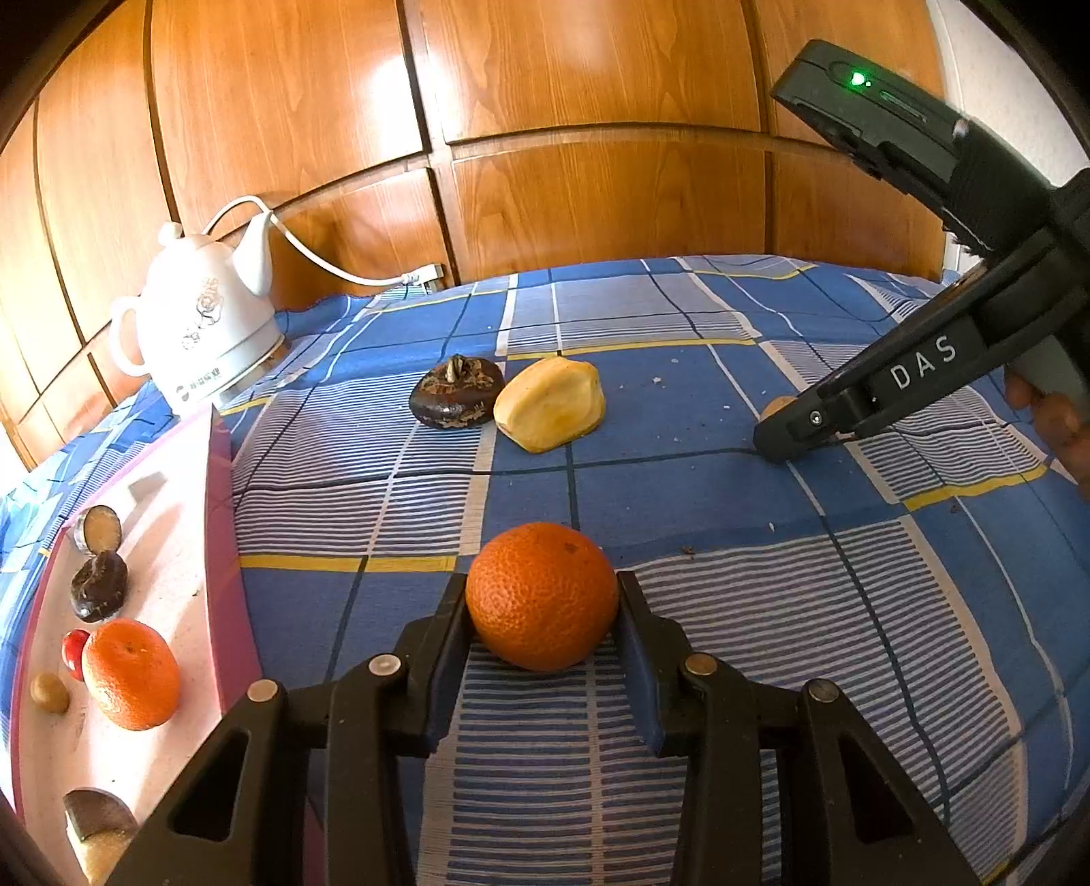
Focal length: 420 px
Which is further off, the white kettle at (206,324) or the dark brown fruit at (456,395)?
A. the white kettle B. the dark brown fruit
A.

